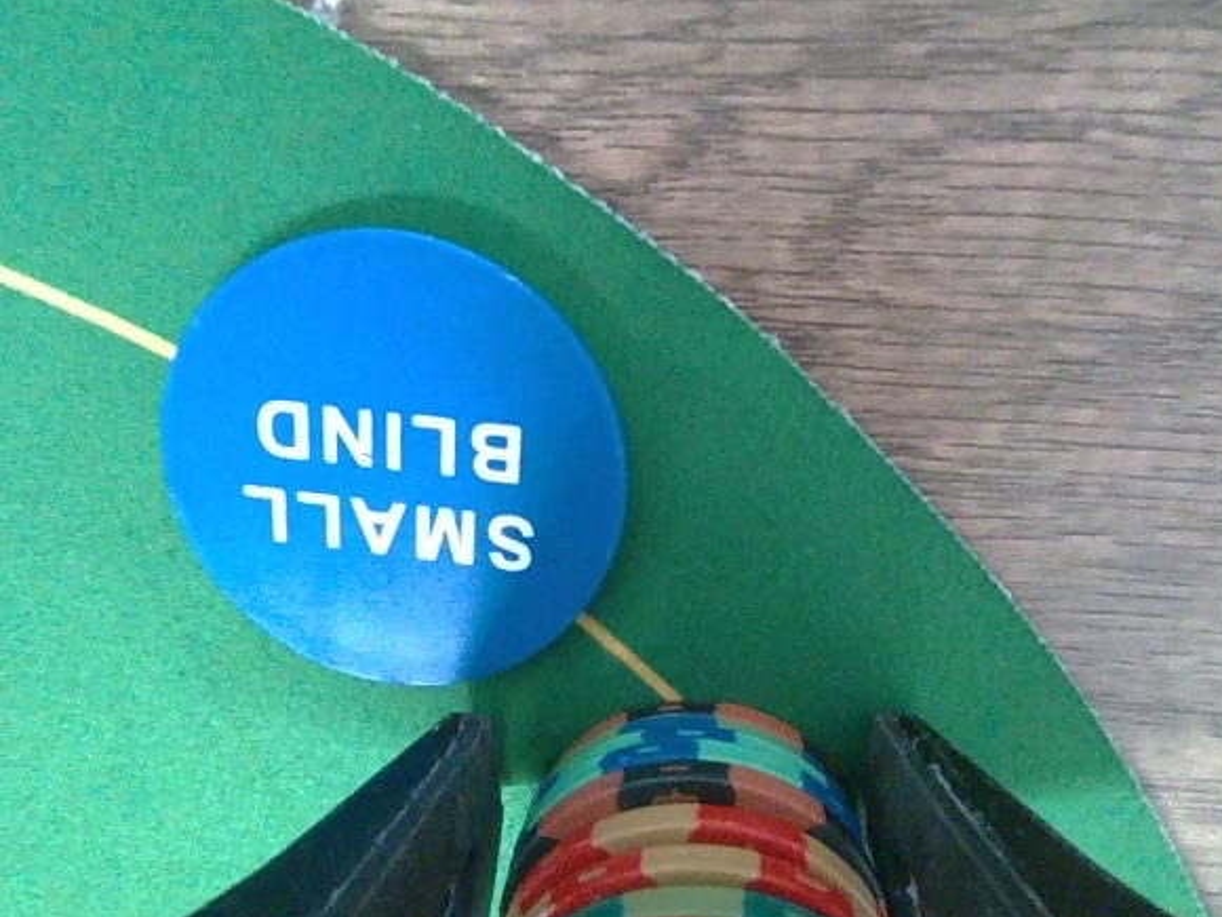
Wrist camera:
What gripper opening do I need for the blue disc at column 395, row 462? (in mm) 49 millimeters wide.
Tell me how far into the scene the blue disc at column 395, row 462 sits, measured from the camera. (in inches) 3.3 inches from the camera.
